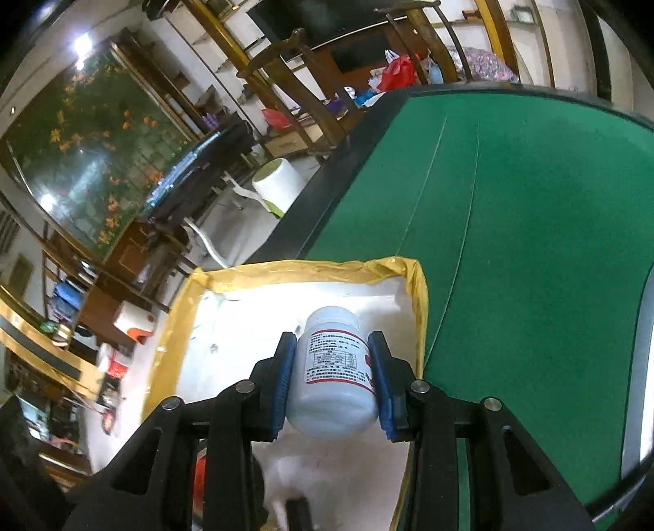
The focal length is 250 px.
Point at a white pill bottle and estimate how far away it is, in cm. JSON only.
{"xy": [332, 380], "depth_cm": 8.1}
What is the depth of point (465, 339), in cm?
12.8
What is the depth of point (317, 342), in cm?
10.0
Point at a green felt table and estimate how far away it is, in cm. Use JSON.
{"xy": [531, 229], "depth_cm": 13.7}
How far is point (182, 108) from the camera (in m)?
2.040
